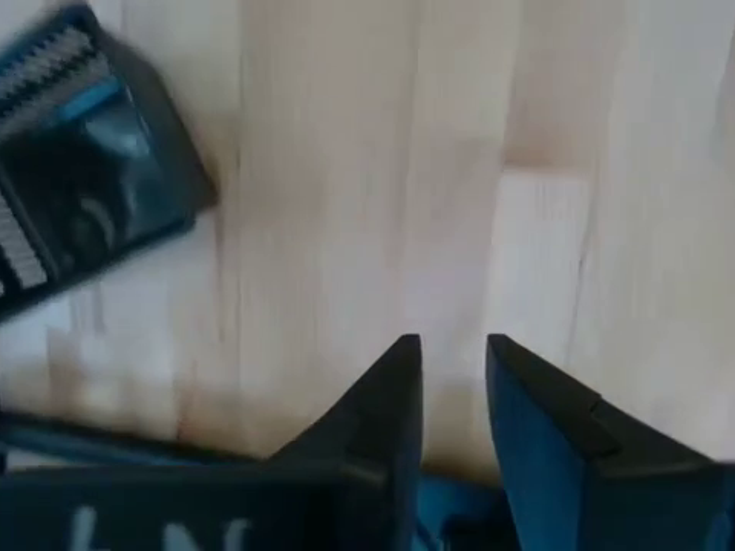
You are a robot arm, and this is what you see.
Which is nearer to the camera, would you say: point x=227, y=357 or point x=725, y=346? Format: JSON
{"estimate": "point x=725, y=346"}
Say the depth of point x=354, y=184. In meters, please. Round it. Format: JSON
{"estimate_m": 0.26}
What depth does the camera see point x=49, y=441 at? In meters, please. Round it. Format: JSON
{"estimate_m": 0.34}
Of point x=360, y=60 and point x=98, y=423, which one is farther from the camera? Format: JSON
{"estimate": "point x=98, y=423"}
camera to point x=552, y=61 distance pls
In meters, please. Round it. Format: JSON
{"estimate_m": 0.23}
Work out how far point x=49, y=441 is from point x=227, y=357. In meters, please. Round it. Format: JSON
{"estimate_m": 0.14}
